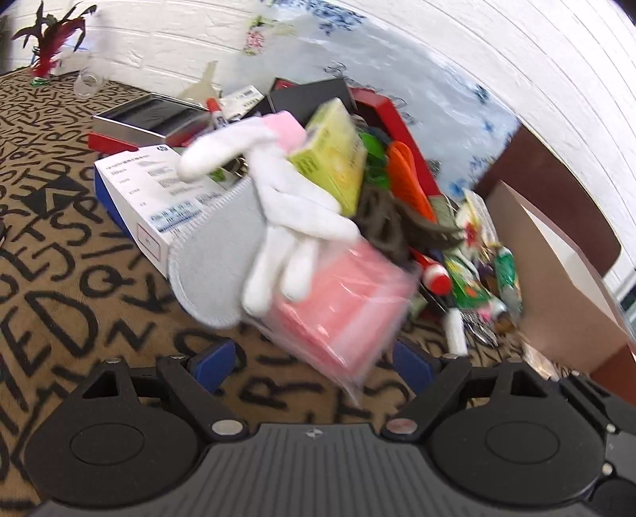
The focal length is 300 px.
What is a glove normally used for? It is worn to cover and protect the hand.
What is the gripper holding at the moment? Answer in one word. Nothing
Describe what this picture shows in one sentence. An open black gripper with blue tips faces a cluttered pile of boxes, packets, a white glove and other small items on a brown surface printed with black letters, in front of a white brick wall.
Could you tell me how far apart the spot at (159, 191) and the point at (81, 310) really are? 95 mm
